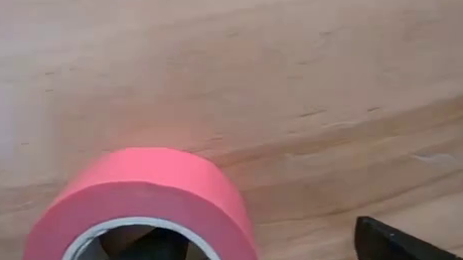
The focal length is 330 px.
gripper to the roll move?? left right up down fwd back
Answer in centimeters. 3.1 cm to the left, 2.6 cm up, 2.7 cm back
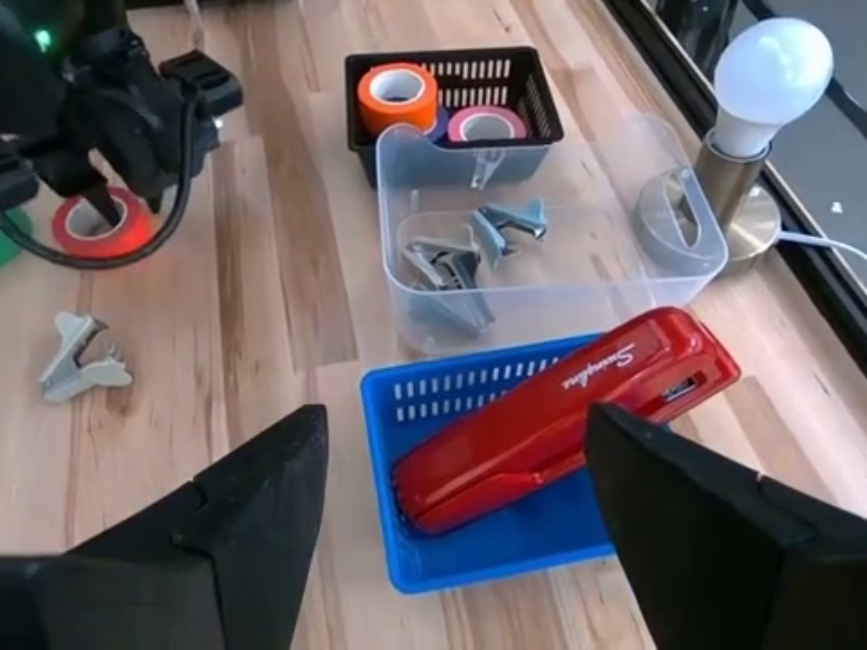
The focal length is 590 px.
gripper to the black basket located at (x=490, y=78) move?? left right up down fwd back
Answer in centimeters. 5.4 cm to the right, 7.5 cm up, 43.7 cm forward
